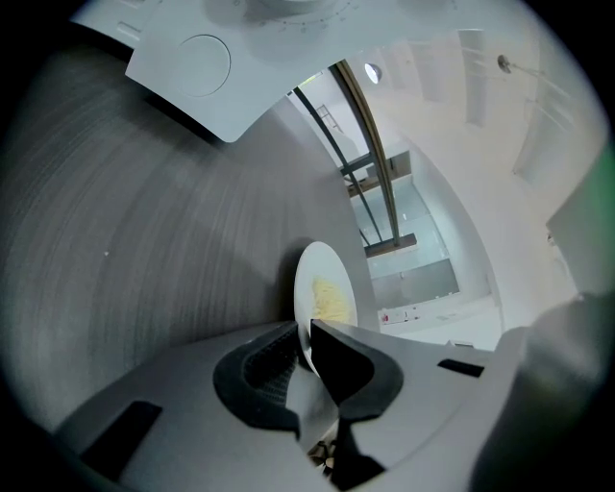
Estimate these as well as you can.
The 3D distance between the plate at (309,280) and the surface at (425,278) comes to 4325 mm.
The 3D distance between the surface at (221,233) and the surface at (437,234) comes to 4853 mm.
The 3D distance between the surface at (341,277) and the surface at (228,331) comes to 153 mm.
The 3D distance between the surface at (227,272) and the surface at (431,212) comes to 5003 mm.
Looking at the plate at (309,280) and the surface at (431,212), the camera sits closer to the plate at (309,280).
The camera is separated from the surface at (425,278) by 3125 mm.
